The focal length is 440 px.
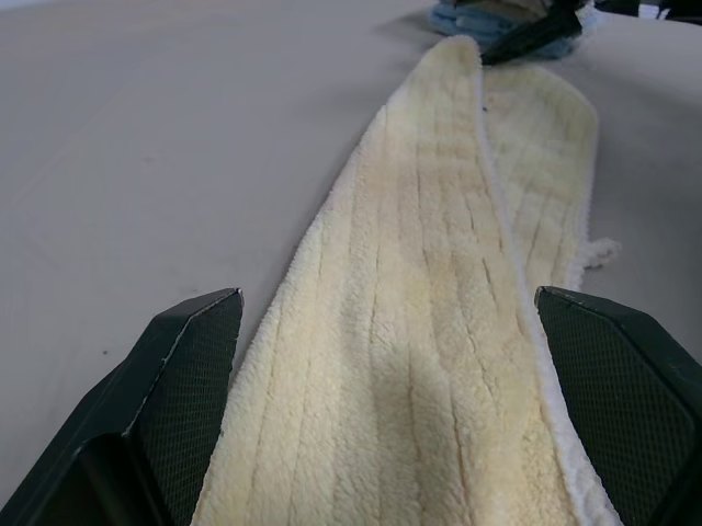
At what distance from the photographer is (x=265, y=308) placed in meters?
0.193

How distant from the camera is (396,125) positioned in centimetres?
30.0

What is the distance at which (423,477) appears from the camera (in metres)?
0.127

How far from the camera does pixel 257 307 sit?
0.194 metres

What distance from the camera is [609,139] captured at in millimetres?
313

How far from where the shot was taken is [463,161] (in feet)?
0.886

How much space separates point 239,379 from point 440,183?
16.2 cm

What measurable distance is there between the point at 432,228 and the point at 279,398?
0.116m

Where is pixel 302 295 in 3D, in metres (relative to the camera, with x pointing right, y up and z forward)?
(-0.020, -0.012, 0.180)

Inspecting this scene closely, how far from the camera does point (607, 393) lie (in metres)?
0.075

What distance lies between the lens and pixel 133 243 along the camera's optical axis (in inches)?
8.82

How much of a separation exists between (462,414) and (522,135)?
233mm

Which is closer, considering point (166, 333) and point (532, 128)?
point (166, 333)

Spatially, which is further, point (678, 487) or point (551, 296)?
point (551, 296)

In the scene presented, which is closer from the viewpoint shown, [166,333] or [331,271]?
[166,333]

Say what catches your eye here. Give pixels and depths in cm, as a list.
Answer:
- towel [440,274]: 19.0 cm

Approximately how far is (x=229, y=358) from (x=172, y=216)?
17.2 cm

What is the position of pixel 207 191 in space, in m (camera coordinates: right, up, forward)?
(-0.086, 0.045, 0.262)
